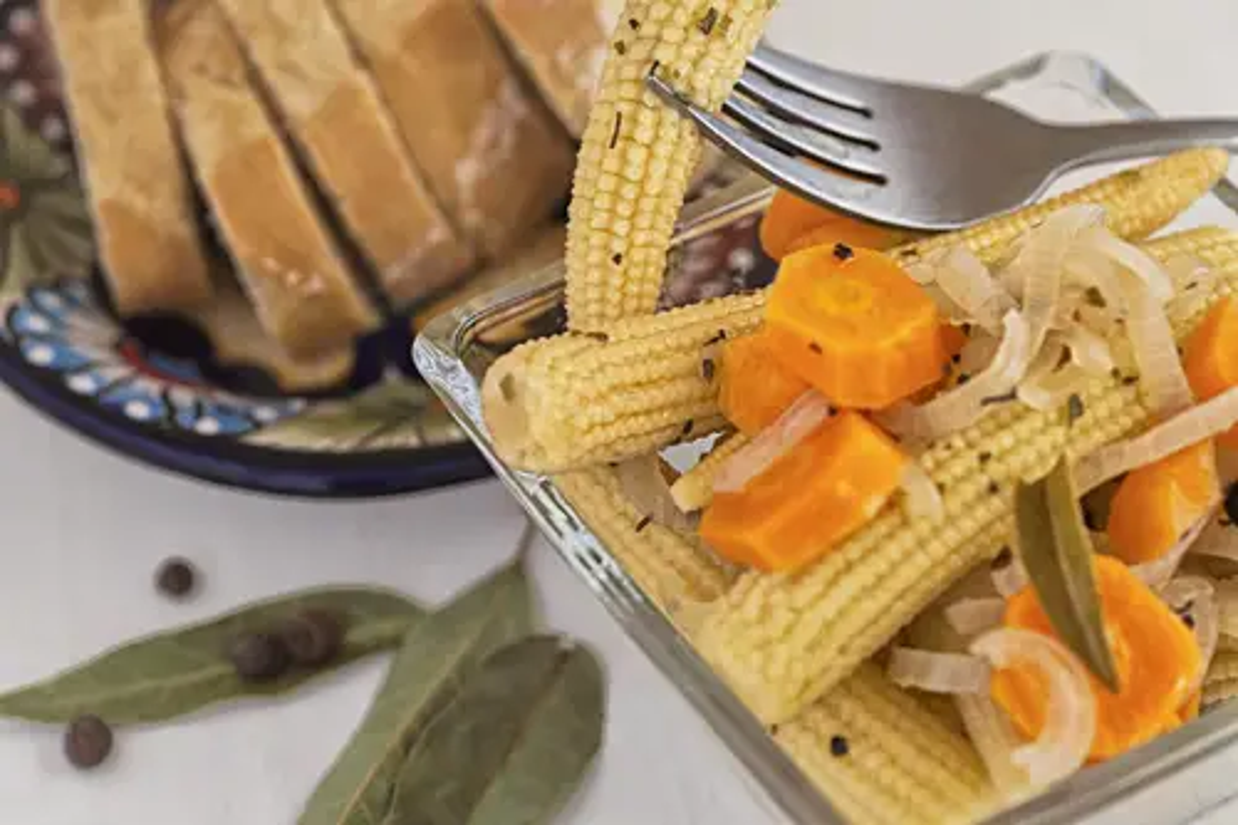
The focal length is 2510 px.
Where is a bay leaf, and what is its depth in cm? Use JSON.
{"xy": [1063, 568], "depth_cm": 27.2}
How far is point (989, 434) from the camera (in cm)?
29.1
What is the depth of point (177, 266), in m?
0.42
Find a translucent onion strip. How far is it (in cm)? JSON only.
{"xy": [1060, 702], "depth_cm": 27.1}
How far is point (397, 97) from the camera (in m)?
0.42
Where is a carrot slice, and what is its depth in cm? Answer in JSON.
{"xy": [1135, 657], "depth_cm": 27.7}
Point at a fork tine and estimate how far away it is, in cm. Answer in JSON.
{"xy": [773, 159], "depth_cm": 32.3}
